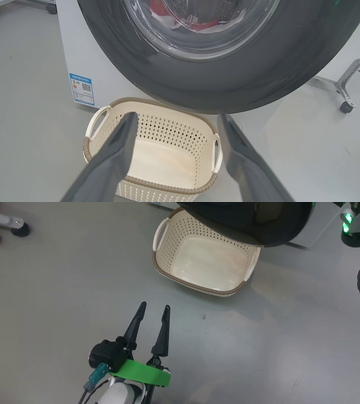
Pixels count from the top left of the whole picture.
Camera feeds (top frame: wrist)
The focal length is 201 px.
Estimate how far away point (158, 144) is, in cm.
63.4
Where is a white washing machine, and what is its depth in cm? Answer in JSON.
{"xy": [83, 44], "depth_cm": 50.9}
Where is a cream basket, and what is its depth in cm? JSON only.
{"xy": [147, 187], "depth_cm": 38.4}
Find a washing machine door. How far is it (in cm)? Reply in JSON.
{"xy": [308, 44], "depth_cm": 26.5}
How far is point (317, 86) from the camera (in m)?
1.240
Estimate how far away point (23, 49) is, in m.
0.862
